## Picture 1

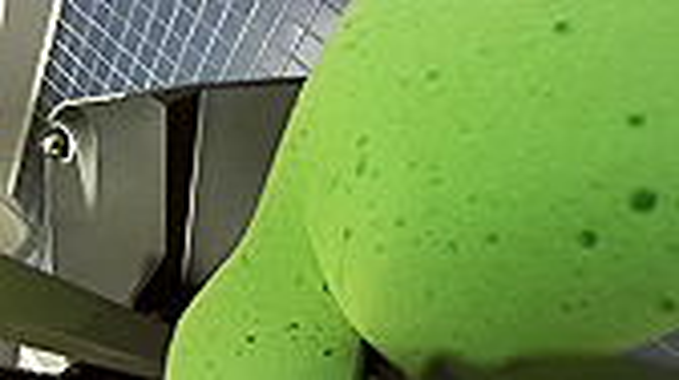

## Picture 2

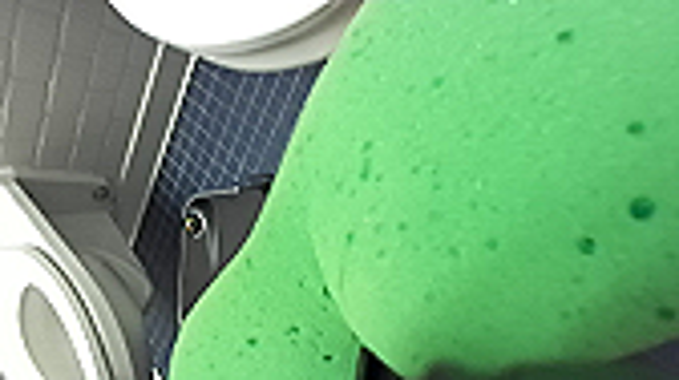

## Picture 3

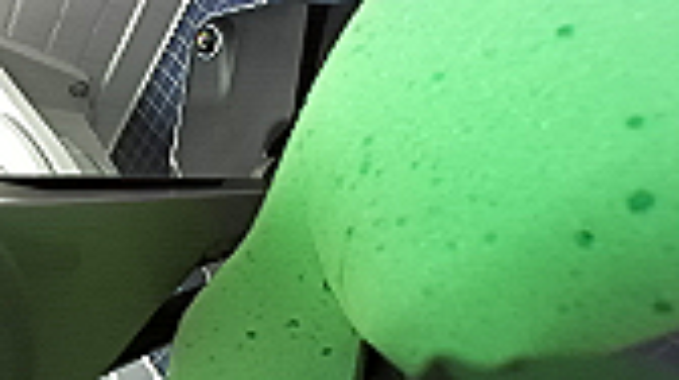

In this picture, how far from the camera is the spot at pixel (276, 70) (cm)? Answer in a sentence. The distance from the camera to the spot at pixel (276, 70) is 52 cm.
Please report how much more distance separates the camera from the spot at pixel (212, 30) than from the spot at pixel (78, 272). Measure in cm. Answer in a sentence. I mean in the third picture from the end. The range offset of the spot at pixel (212, 30) beyond the spot at pixel (78, 272) is 17 cm.
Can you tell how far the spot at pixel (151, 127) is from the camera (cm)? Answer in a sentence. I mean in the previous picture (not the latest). The distance from the camera to the spot at pixel (151, 127) comes out to 108 cm.
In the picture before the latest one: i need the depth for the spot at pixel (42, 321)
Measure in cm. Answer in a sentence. The spot at pixel (42, 321) lies at roughly 82 cm from the camera.
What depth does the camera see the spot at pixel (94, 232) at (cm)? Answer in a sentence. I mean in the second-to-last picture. The estimated depth of the spot at pixel (94, 232) from the camera is 102 cm.
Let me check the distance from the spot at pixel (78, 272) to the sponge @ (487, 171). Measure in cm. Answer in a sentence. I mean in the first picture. The spot at pixel (78, 272) and the sponge @ (487, 171) sit about 58 cm from each other.
